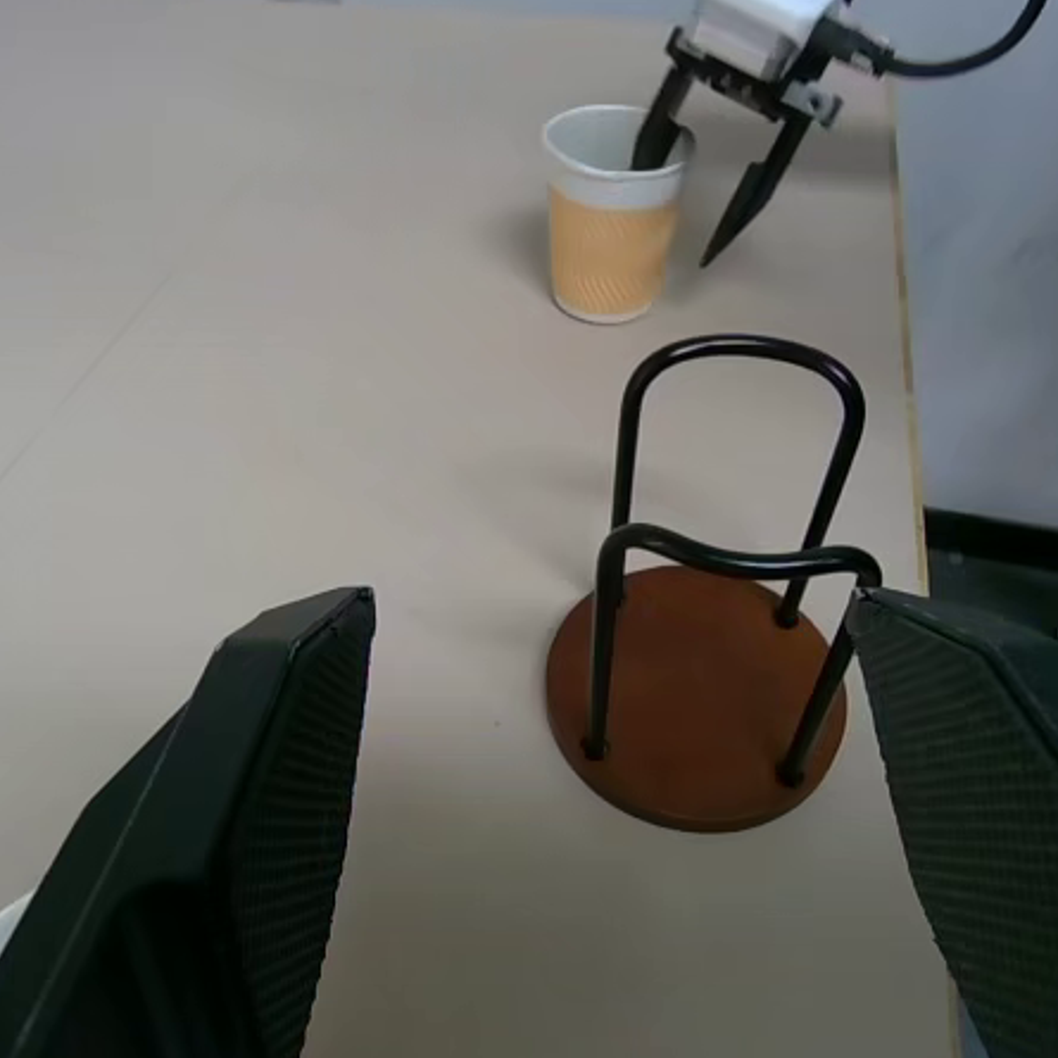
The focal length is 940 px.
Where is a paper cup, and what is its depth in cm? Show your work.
Location: (612, 210)
Opposite edges: (618, 105), (618, 322)
Apparent size = 322 - 105 = 217 px
Physical size ≈ 10.5 cm
Depth = focal length × physical size / apparent size = 940 × 10.5 / 217 = 45.5 cm
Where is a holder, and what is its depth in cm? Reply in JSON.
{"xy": [712, 731], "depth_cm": 31.5}
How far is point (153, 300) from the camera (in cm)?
50.0
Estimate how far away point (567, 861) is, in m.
0.299
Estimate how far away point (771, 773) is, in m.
0.304
